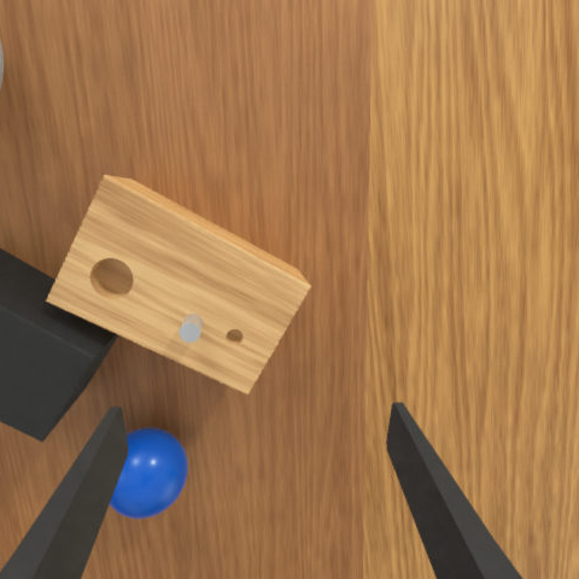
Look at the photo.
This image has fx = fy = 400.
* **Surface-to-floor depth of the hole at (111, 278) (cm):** 1
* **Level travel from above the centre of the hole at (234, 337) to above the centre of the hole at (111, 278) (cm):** 5
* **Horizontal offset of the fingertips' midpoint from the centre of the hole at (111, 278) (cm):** 6
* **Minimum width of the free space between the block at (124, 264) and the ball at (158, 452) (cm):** 5
